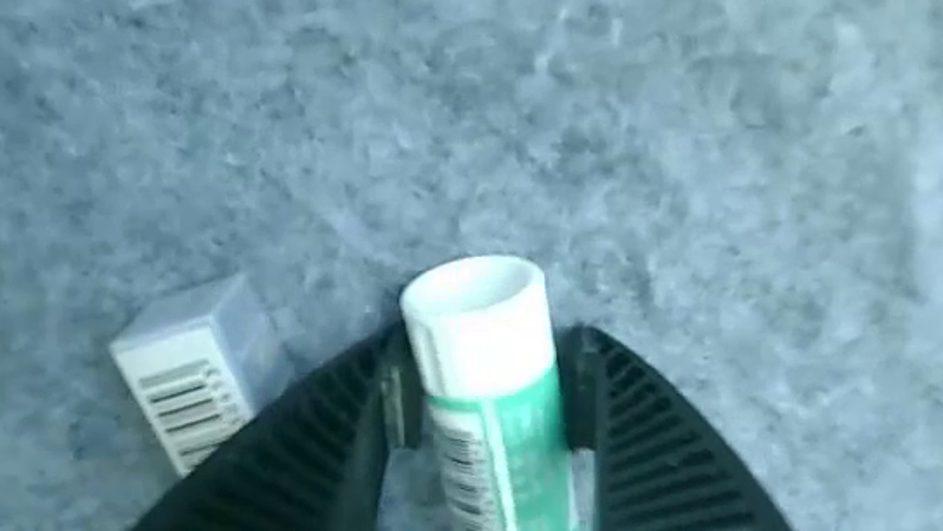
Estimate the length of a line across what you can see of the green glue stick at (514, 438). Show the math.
Real span ≈ 1.8 cm
Opposite edges: (436, 450), (563, 431)
Span in the image = √((563 − 436)² + (450 − 431)²) = 128 px
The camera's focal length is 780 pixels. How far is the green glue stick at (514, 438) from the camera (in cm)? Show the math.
Distance from the camera = focal length × real span ÷ span in the image = 780 × 1.8 ÷ 128 = 11.0 cm
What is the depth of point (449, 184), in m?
0.111
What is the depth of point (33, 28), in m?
0.104
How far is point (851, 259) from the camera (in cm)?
11.6
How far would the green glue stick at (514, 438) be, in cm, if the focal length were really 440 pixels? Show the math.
Distance from the camera = focal length × real span ÷ span in the image = 440 × 1.8 ÷ 128 = 6.2 cm
